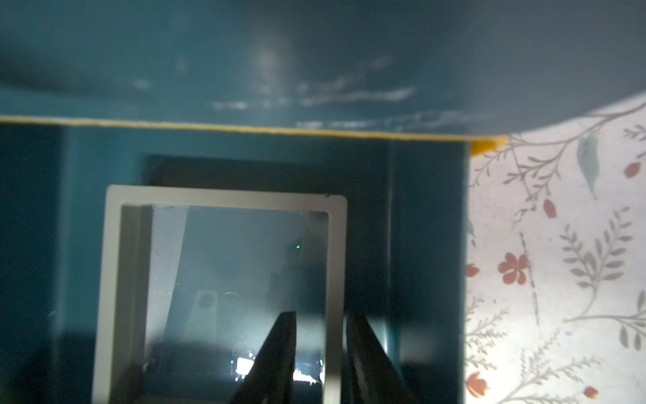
<question>Estimate the distance that separates point (201, 382) and point (96, 198).
A: 0.162 metres
B: 0.362 metres
C: 0.108 metres
D: 0.242 metres</question>
<answer>C</answer>
<question>Estimate the distance that separates point (139, 310) and point (125, 300).</question>
<answer>0.013 metres.</answer>
<question>Estimate the distance that separates point (305, 378) and point (229, 234).
A: 0.143 metres
B: 0.448 metres
C: 0.253 metres
D: 0.081 metres</question>
<answer>D</answer>
<question>Looking at this photo, what's the depth of point (201, 382)?
A: 0.120 metres
B: 0.064 metres</question>
<answer>A</answer>
<question>I'd like the distance from the camera to point (96, 198).
A: 0.122 metres
B: 0.080 metres
C: 0.053 metres
D: 0.034 metres</question>
<answer>A</answer>
<question>Need depth of point (125, 300) from the camera.
A: 0.039 metres
B: 0.065 metres
C: 0.107 metres</question>
<answer>C</answer>
<question>please estimate depth for point (229, 234)
A: 0.053 metres
B: 0.122 metres
C: 0.035 metres
D: 0.081 metres</question>
<answer>B</answer>
<question>In this picture, how far from the camera is point (139, 310)?
A: 0.254 metres
B: 0.556 metres
C: 0.053 metres
D: 0.116 metres</question>
<answer>D</answer>
